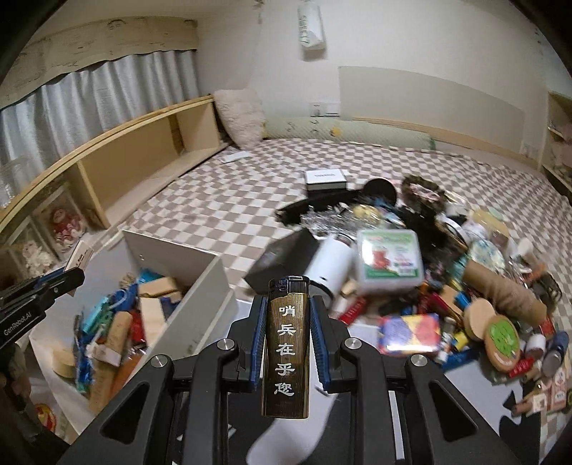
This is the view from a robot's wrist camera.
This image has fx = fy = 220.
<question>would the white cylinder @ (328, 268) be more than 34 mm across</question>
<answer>yes</answer>
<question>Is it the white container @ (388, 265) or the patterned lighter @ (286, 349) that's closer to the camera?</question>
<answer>the patterned lighter</answer>
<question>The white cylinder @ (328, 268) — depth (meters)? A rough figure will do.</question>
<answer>about 0.33 m</answer>
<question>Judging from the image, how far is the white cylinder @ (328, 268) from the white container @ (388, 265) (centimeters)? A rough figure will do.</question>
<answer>about 9 cm</answer>
